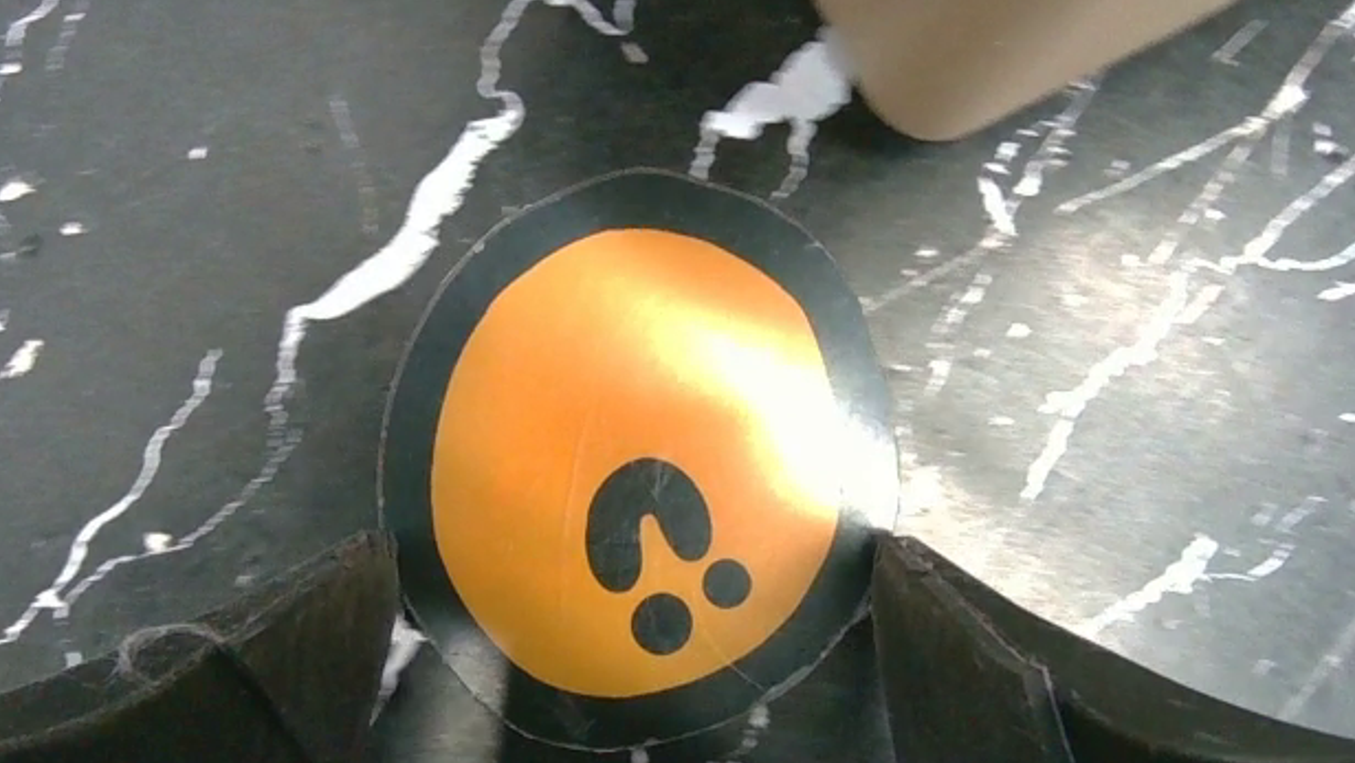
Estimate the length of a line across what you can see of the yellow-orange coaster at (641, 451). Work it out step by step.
Physical size ≈ 8.8 cm
Edge pixels: (548, 198), (722, 719)
Size in pixels = √((722 − 548)² + (719 − 198)²) = 549 px
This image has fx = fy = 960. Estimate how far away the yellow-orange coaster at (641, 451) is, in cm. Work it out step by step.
Depth = focal length × physical size / size in pixels = 960 × 8.8 / 549 = 15.4 cm
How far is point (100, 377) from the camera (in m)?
0.154
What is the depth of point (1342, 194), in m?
0.156
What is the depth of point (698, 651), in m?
0.150
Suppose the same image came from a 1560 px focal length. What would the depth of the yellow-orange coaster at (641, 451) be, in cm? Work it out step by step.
Depth = focal length × physical size / size in pixels = 1560 × 8.8 / 549 = 25.0 cm
